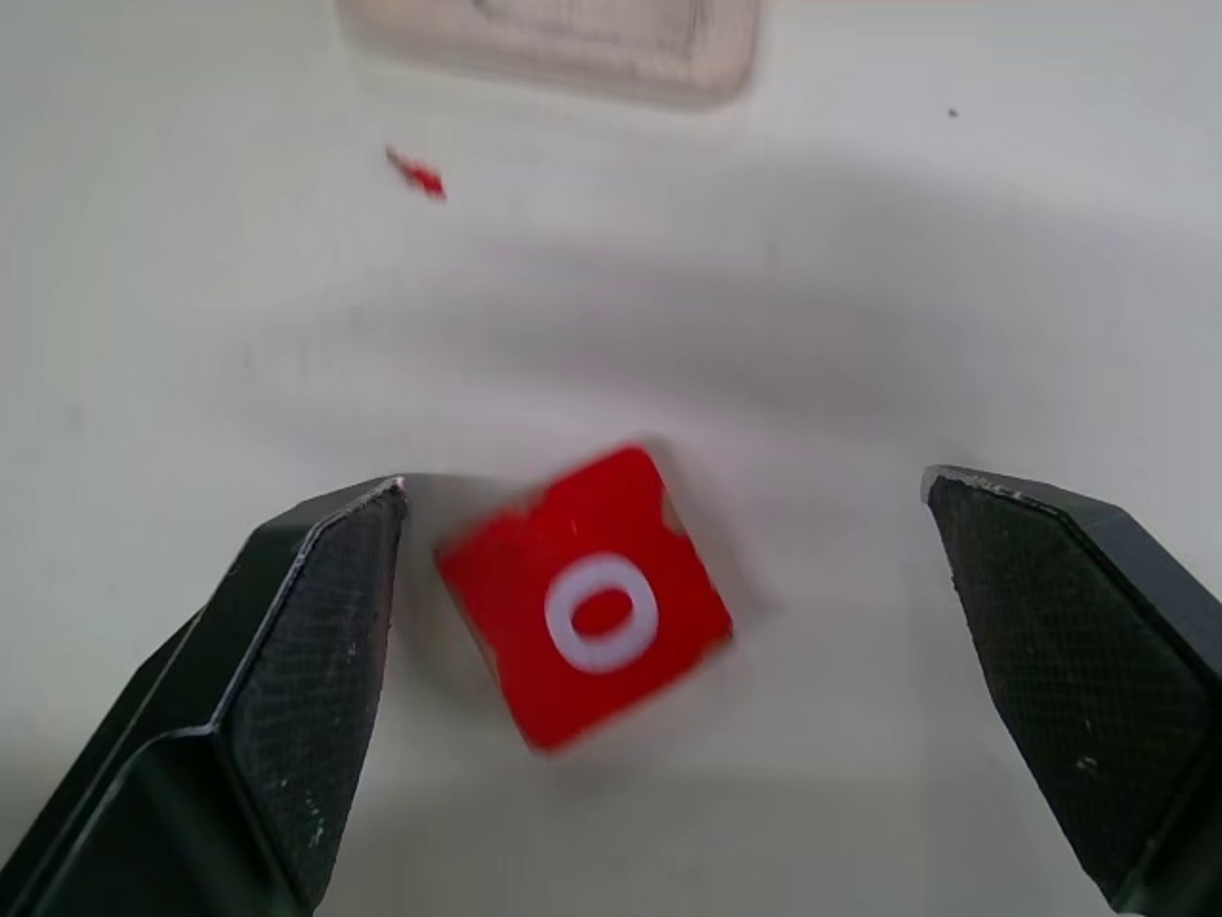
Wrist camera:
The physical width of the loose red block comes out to 30 mm.
